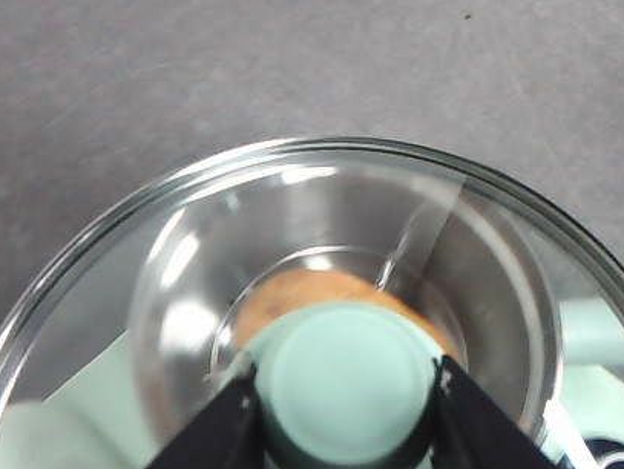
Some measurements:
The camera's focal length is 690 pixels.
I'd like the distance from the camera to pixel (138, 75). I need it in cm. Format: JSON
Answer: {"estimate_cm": 47.9}
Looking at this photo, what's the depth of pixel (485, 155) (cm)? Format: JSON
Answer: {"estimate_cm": 45.7}
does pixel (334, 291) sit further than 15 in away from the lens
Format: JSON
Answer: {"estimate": false}
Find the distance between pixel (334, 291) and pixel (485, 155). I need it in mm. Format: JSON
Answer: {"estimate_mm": 296}
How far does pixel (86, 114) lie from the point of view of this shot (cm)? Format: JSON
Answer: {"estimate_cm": 46.4}
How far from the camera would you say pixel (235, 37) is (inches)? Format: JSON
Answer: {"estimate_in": 19.6}
